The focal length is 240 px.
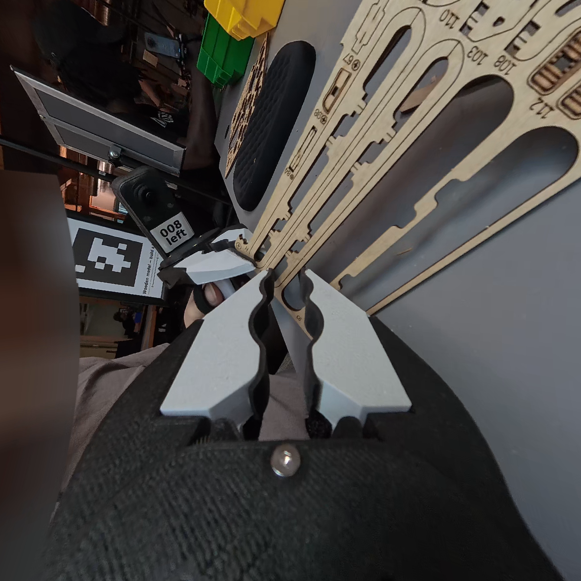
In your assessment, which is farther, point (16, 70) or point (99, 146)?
point (99, 146)

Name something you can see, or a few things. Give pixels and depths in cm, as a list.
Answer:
- laser-cut plywood sheet (359,175): 10.1 cm

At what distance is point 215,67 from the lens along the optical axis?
2.332 feet

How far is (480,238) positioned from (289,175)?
0.282ft

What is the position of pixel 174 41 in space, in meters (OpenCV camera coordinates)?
(-0.758, -1.622, 1.587)

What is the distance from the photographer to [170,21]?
4794 mm

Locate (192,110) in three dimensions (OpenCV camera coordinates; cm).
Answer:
(-32.7, -60.4, 81.8)

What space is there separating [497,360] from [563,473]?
30mm

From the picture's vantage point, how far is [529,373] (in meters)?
0.074

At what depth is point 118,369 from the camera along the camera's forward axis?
30.1 centimetres

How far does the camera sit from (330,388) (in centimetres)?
6.9

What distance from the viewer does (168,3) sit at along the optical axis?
184.24 inches

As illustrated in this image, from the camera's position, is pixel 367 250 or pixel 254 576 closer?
pixel 254 576

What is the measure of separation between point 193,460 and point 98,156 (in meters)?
0.929

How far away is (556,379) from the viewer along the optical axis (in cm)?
6.9

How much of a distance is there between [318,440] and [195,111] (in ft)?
3.424

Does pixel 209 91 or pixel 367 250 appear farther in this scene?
pixel 209 91

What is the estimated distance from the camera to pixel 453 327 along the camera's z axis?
9.4cm
